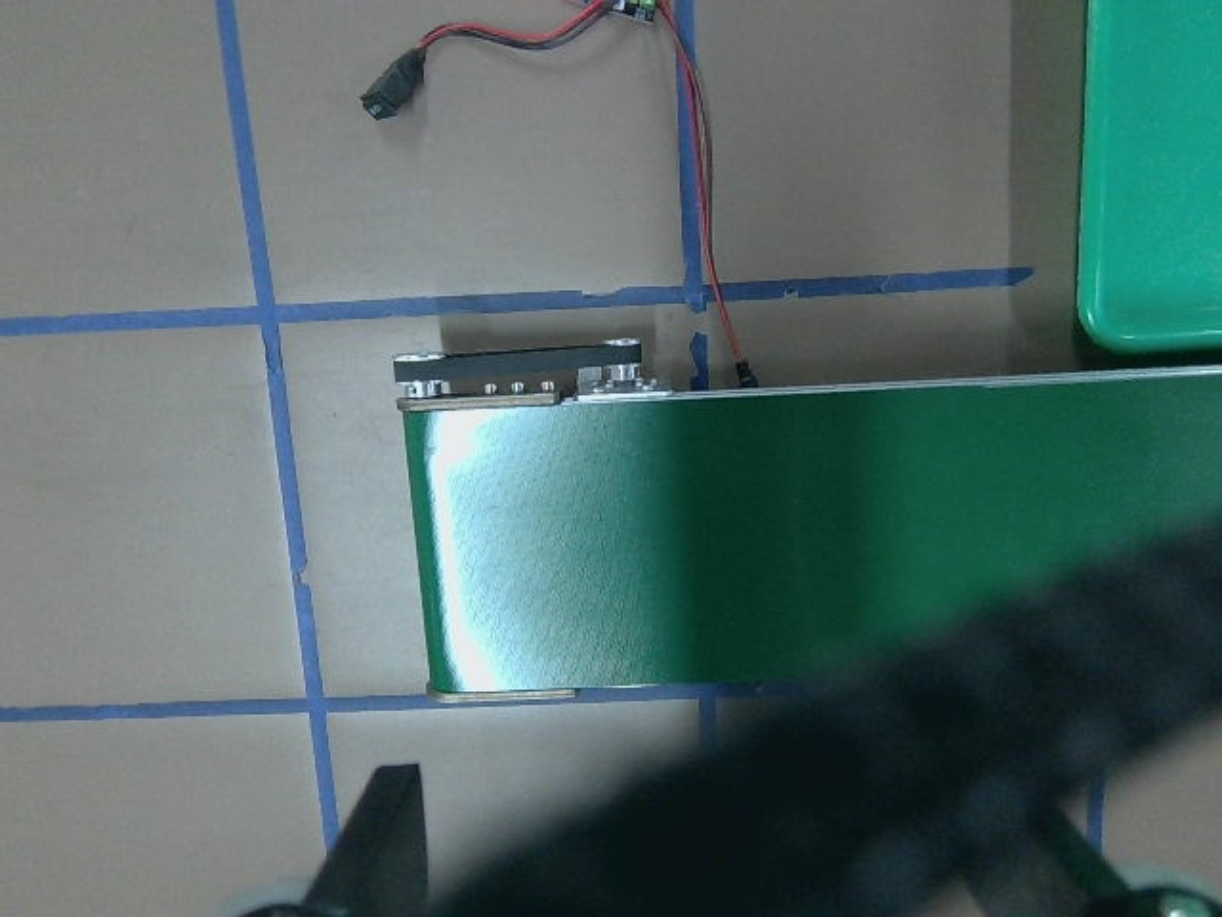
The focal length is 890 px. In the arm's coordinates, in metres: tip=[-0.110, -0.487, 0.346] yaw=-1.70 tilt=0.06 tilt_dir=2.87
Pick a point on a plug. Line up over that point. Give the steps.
Plug: pixel (392, 90)
Spot straight below the gripper: (649, 480)
Error right in the image: about -0.127 m
Error up in the image: about 0.197 m
Image right, in the arm's axes = (cos(yaw), sin(yaw)) = (cos(-1.70), sin(-1.70)) = (-0.129, -0.992)
Image up, in the arm's axes = (-sin(yaw), cos(yaw)) = (0.992, -0.129)
Move = error right * image right + error up * image up = -0.127 * (-0.129, -0.992) + 0.197 * (0.992, -0.129) = (0.212, 0.101) m
New position = tip + move = (-0.110, -0.487) + (0.212, 0.101) = (0.102, -0.386) m
Length of the move = sqrt(0.212^2 + 0.101^2) = 0.235 m
Already lined up (within 0.02 m)? 0.235 >= 0.02, so no
